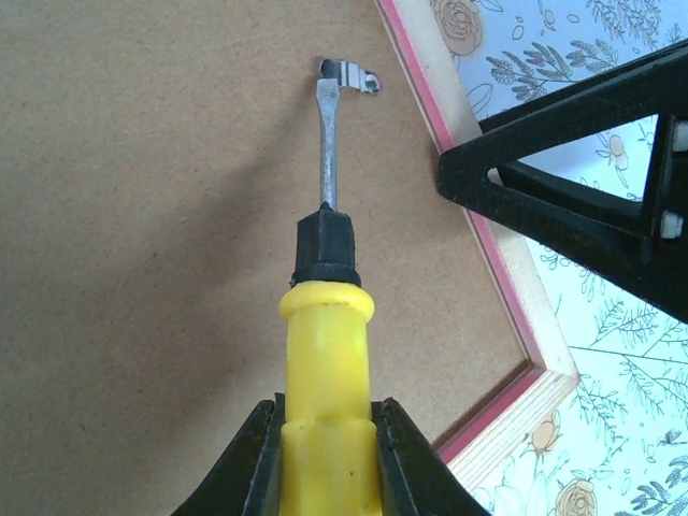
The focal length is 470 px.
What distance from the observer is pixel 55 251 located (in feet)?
0.326

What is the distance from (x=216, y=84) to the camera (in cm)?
12.0

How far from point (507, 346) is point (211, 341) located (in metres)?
0.106

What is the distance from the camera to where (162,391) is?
0.109 m

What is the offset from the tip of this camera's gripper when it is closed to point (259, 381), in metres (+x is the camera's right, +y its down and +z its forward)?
(-0.019, -0.002, 0.026)

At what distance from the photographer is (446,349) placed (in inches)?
6.04

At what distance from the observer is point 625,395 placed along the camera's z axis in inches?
8.51

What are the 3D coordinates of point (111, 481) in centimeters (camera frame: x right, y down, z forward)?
(-5.3, 5.1, 10.2)

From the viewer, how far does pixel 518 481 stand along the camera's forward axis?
181 mm

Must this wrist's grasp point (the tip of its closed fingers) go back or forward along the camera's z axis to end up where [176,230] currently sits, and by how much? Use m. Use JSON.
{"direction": "forward", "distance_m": 0.017}

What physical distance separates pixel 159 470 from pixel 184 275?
1.82 inches

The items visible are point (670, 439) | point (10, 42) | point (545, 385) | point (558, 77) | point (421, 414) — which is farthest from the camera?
point (670, 439)

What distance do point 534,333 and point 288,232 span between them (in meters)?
0.100

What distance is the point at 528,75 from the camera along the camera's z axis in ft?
0.649

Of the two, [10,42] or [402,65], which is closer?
[10,42]

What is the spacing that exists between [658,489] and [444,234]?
0.580ft

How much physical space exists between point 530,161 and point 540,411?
0.098 metres

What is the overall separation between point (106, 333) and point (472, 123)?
125mm

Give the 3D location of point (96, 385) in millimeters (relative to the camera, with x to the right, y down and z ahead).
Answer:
(-56, 29, 102)

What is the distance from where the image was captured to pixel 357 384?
0.082 meters

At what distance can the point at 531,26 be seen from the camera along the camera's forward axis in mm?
201

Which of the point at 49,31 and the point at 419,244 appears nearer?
the point at 49,31

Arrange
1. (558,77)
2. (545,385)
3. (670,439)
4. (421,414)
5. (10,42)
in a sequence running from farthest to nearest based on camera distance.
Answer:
(670,439)
(558,77)
(545,385)
(421,414)
(10,42)

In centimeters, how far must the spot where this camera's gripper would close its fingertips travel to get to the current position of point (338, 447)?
2.3

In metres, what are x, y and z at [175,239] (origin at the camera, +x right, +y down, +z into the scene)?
(-0.042, -0.005, 0.112)

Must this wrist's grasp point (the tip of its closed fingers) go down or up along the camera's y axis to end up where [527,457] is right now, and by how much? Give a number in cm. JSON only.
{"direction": "down", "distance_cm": 4.4}

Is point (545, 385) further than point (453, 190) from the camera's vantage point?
Yes
